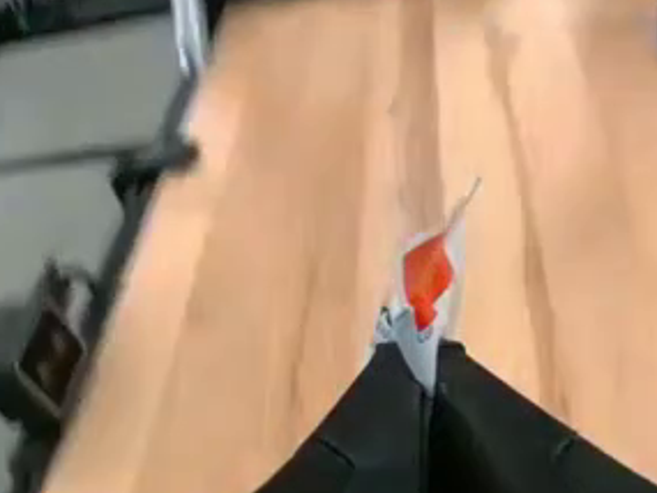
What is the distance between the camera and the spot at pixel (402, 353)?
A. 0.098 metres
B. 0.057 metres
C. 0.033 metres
A
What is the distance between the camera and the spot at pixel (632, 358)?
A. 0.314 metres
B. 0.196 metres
A
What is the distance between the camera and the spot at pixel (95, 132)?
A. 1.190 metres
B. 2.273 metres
B
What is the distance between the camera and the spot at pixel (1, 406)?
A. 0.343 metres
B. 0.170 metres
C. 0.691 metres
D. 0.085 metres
A
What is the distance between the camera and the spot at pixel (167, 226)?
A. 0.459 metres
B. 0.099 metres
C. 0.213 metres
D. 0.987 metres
A
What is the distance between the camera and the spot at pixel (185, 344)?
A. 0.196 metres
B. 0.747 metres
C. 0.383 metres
C
